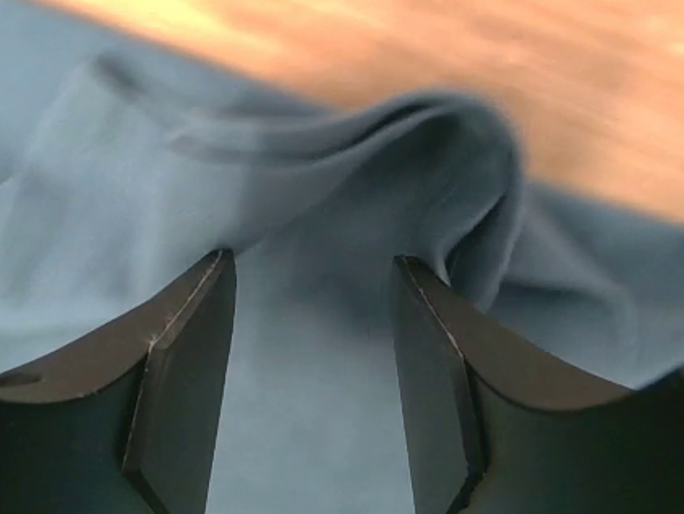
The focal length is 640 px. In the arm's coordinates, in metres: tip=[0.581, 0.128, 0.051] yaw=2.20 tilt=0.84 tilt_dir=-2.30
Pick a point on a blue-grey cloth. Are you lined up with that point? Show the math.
Blue-grey cloth: pixel (17, 167)
Spot straight below the gripper: (326, 259)
Gap right in the image ≈ -0.098 m
Gap up in the image ≈ 0.023 m
Image right, in the arm's axes = (cos(yaw), sin(yaw)) = (cos(2.20), sin(2.20)) = (-0.589, 0.808)
Image up, in the arm's axes = (-sin(yaw), cos(yaw)) = (-0.808, -0.589)
Move = gap right × image right + gap up × image up = -0.098 × (-0.589, 0.808) + 0.023 × (-0.808, -0.589) = (0.039, -0.093) m
New position = tip + move = (0.581, 0.128) + (0.039, -0.093) = (0.620, 0.035) m
Distance to move = √(0.039² + (-0.093)²) = 0.101 m
Lined up (within 0.02 m)? 0.101 ≥ 0.02, so no
